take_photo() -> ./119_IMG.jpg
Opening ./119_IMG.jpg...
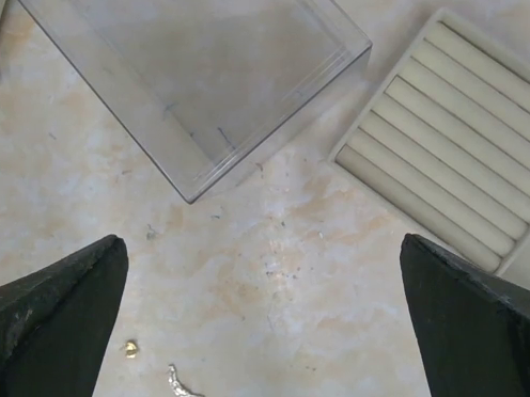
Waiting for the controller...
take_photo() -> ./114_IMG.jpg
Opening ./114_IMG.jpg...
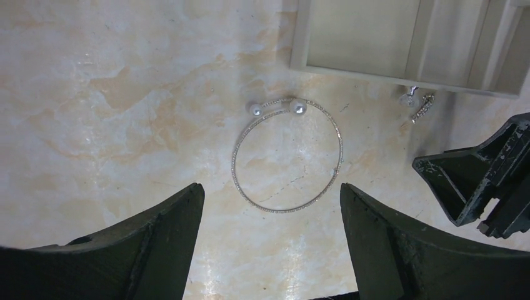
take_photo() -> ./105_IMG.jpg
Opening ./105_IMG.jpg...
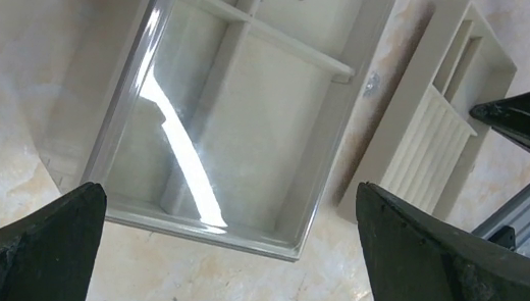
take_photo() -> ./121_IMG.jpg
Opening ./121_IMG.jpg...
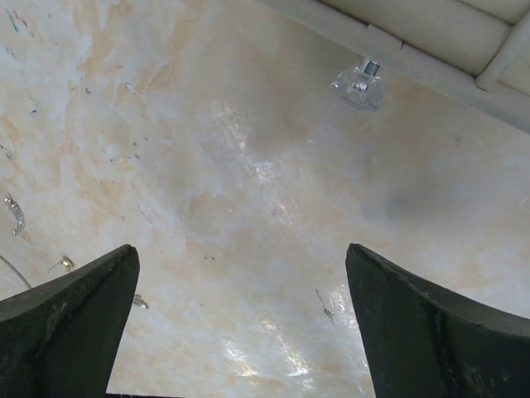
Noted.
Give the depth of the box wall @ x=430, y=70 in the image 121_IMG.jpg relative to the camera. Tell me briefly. About 0.104 metres.
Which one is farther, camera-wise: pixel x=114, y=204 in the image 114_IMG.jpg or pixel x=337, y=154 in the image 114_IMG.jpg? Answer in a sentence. Pixel x=337, y=154 in the image 114_IMG.jpg is further.
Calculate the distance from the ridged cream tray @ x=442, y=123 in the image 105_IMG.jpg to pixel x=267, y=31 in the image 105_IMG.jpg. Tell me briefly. Looks like 0.298 metres.
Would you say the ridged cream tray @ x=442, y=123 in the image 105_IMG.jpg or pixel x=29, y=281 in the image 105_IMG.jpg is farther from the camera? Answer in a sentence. The ridged cream tray @ x=442, y=123 in the image 105_IMG.jpg is deeper.
